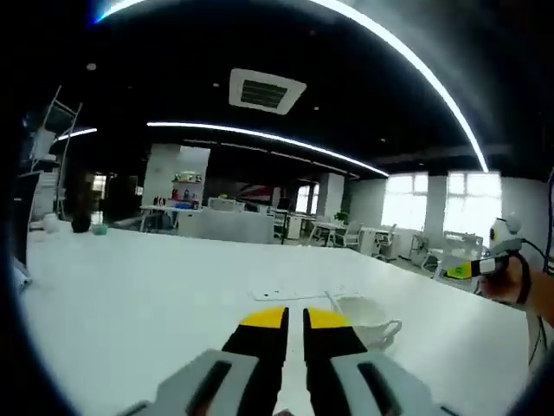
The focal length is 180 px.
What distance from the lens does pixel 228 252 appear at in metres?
0.720

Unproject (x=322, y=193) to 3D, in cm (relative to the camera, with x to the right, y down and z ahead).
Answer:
(108.0, -104.8, 604.6)

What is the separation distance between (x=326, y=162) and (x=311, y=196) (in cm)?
122.3

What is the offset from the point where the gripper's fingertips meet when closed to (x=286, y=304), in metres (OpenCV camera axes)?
(-0.007, 0.129, 0.261)

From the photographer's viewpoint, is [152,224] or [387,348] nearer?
[387,348]

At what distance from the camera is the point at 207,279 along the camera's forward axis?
43.7 cm

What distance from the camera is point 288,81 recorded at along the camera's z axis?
1.684 meters

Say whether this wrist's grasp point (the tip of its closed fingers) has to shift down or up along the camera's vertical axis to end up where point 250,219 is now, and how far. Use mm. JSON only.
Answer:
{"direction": "up", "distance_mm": 82}

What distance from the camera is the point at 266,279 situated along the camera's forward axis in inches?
20.27

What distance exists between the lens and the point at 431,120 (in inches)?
73.63

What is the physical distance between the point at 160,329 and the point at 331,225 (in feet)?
13.431

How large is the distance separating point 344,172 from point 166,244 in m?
6.326

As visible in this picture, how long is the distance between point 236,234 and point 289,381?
93.8cm

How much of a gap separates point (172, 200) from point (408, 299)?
399.6 centimetres

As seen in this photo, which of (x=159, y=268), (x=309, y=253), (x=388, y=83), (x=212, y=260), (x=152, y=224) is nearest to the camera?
(x=159, y=268)

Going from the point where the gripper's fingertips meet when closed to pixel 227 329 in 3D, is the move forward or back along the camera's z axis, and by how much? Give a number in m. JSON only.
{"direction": "forward", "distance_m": 0.137}

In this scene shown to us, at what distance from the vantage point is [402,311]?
365 millimetres

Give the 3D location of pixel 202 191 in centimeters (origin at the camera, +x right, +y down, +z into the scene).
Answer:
(-186.3, -69.5, 350.5)

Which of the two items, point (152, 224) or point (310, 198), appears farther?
point (310, 198)

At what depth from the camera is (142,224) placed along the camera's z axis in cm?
247.0

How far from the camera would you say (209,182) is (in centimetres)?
486.7

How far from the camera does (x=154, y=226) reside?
327.6 cm

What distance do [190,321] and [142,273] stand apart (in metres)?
0.246

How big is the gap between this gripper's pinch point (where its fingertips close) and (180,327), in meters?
0.241

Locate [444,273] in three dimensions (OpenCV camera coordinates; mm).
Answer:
(1621, 510, 1365)

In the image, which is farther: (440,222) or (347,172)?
(347,172)

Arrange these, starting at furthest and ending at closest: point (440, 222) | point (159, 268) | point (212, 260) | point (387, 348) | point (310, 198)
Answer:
point (310, 198) → point (440, 222) → point (212, 260) → point (159, 268) → point (387, 348)
